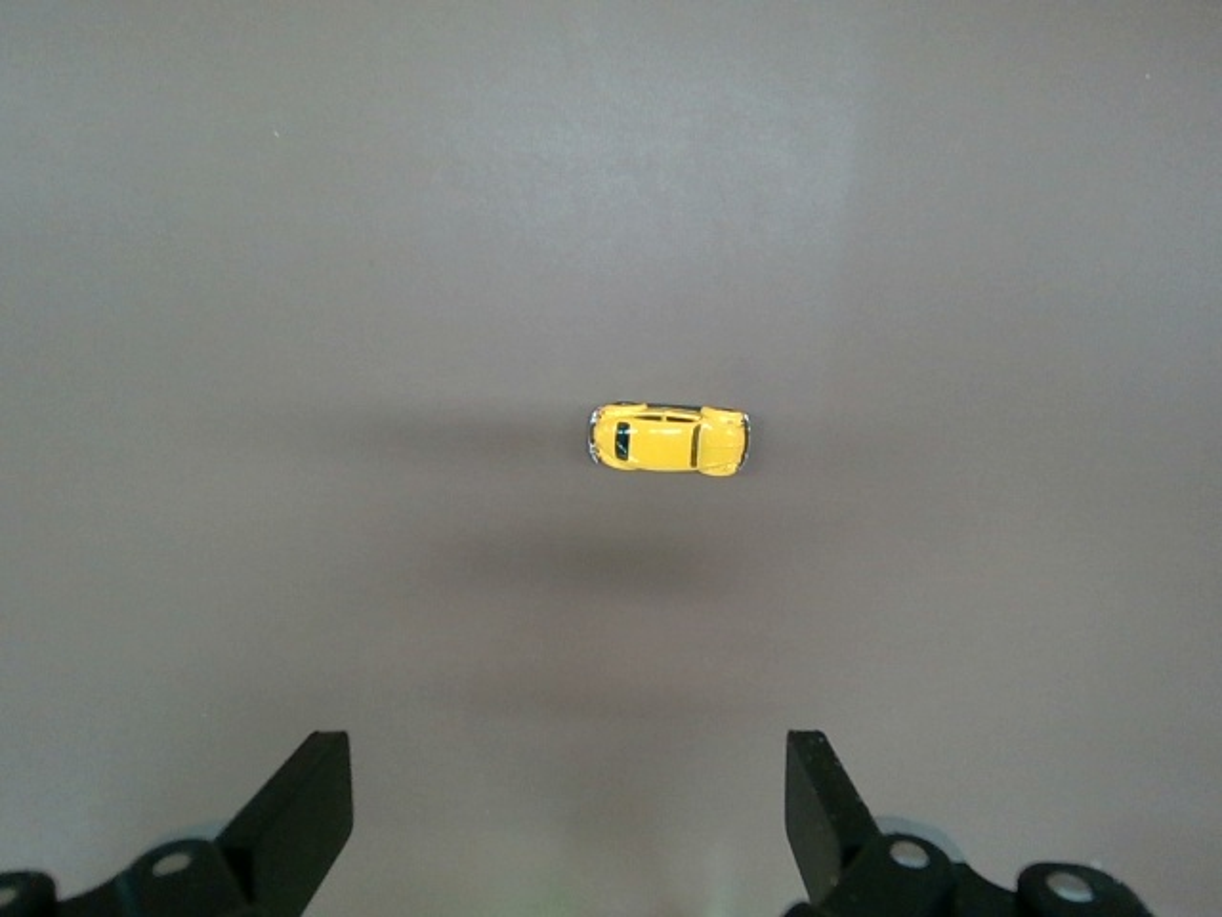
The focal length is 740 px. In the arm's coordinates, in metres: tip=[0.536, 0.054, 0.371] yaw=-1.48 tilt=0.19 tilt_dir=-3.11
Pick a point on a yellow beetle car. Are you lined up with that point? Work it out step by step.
Yellow beetle car: at (634, 434)
Where the gripper would land: (606, 413)
Offset right in the image ≈ 0.019 m
Offset up in the image ≈ -0.012 m
Image right, in the arm's axes = (cos(yaw), sin(yaw)) = (cos(-1.48), sin(-1.48)) = (0.091, -0.996)
Image up, in the arm's axes = (-sin(yaw), cos(yaw)) = (0.996, 0.091)
Move = offset right × image right + offset up × image up = 0.019 × (0.091, -0.996) + (-0.012) × (0.996, 0.091) = (-0.010, -0.020) m
Target = tip + move = (0.536, 0.054) + (-0.010, -0.020) = (0.526, 0.034) m
Distance to move = √((-0.010)² + (-0.020)²) = 0.022 m
Lined up (within 0.02 m)? 0.022 ≥ 0.02, so no
